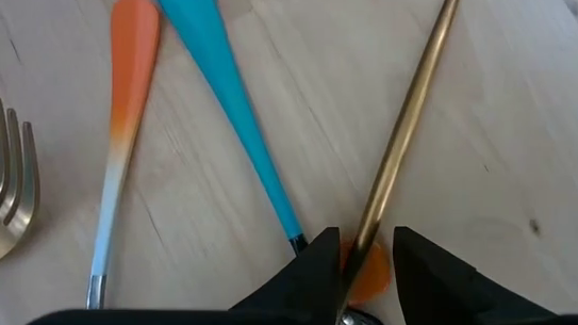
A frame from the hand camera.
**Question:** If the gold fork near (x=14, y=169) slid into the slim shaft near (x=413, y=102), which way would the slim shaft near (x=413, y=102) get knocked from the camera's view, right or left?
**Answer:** right

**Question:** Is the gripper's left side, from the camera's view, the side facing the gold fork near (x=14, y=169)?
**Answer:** yes

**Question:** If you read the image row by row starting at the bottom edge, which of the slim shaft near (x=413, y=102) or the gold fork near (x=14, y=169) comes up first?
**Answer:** the gold fork

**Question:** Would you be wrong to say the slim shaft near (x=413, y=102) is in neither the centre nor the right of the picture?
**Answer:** yes

